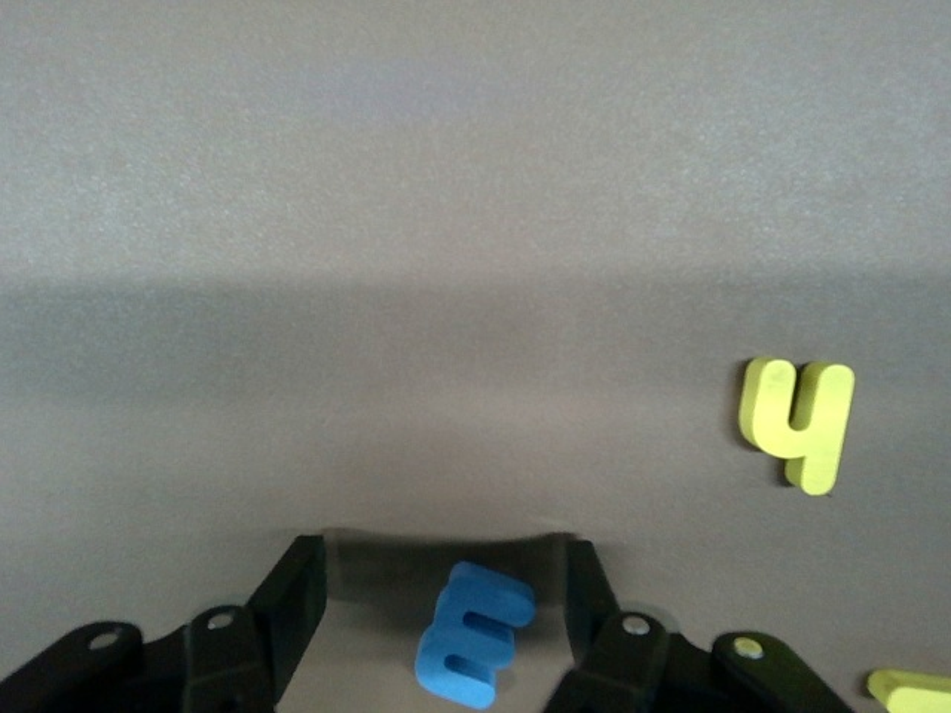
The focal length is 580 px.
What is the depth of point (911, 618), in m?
0.156
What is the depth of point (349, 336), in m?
0.144
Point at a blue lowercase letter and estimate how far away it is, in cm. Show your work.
Location: (473, 633)
Endpoints: (433, 619), (515, 654)
Span in the image = sqrt((515 - 433)^2 + (654 - 619)^2) = 89 px
True span: about 2.3 cm
Depth = focal length * true span / span in the image = 580 * 2.3 / 89 = 15.0 cm
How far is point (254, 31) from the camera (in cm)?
13.2
